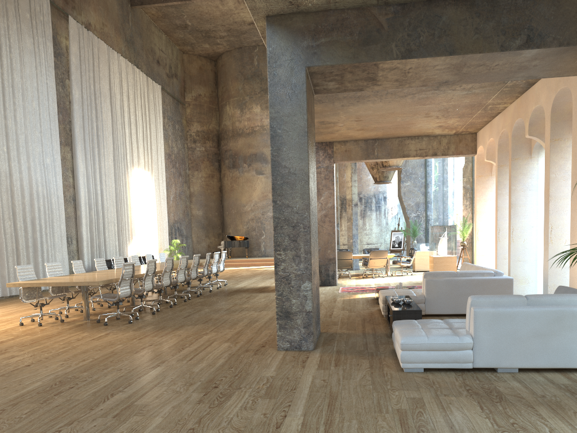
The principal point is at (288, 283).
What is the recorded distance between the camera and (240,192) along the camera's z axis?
89.7ft

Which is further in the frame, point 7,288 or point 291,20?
point 7,288

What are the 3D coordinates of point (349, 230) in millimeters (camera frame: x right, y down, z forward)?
(2373, -2061, 19403)

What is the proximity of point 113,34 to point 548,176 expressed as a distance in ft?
57.5

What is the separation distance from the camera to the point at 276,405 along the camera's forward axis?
401 cm

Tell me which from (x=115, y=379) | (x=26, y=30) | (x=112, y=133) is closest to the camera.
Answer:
(x=115, y=379)

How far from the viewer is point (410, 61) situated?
552 centimetres

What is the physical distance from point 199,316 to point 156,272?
182cm

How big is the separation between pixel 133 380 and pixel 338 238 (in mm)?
16055

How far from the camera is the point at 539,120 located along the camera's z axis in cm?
887

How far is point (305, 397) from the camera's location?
418cm

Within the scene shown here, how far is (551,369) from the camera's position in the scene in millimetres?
4783

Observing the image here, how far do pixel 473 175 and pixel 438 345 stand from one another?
60.8ft

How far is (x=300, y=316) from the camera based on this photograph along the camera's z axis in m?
5.88

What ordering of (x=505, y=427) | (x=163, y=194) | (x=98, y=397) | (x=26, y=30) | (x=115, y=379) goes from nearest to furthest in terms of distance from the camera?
(x=505, y=427) → (x=98, y=397) → (x=115, y=379) → (x=26, y=30) → (x=163, y=194)

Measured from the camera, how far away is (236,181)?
27.4 meters

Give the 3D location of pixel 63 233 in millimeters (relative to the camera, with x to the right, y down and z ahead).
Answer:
(-6967, -1541, 15326)

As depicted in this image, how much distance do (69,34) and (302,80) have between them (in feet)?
45.2

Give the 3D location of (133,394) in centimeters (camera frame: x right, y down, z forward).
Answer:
(-137, 99, 440)

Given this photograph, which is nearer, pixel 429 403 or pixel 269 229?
pixel 429 403

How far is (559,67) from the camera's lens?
590 centimetres

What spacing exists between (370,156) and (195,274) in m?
5.50

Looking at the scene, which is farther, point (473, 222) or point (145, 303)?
point (473, 222)
